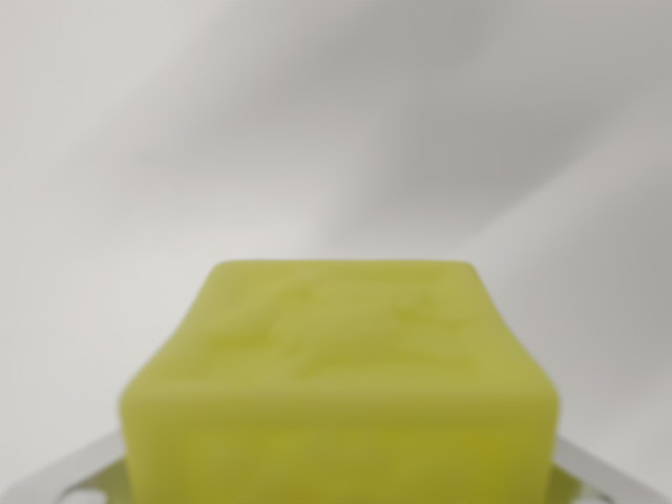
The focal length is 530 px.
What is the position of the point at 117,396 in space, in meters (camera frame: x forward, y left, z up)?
(0.250, 0.106, -0.067)

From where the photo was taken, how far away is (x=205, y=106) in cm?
21.0

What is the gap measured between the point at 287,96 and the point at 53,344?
154 mm

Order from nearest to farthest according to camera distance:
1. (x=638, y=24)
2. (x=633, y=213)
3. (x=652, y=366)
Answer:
(x=638, y=24)
(x=633, y=213)
(x=652, y=366)

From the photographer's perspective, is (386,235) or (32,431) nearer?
(386,235)

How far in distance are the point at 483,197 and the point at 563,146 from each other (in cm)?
3.6

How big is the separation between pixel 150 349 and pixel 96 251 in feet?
0.163

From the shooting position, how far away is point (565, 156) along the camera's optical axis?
214mm

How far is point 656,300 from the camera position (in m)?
0.231

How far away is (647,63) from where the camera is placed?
203 millimetres

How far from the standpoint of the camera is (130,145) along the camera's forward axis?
21.6 cm

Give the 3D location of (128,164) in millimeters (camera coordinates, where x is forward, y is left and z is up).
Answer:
(218, 88, 37)

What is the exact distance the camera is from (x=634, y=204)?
0.718ft

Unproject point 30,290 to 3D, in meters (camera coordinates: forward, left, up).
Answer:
(0.235, 0.138, -0.016)

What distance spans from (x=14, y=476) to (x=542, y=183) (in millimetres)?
285

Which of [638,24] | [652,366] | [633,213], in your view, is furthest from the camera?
[652,366]

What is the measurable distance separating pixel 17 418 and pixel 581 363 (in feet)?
0.867

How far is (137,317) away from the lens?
23.8 cm

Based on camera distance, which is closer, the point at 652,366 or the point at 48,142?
the point at 48,142

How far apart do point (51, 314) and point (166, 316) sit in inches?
2.01

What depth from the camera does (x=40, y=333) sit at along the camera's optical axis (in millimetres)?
241

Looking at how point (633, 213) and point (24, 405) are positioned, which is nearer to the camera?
point (633, 213)

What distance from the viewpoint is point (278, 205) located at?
8.73 inches
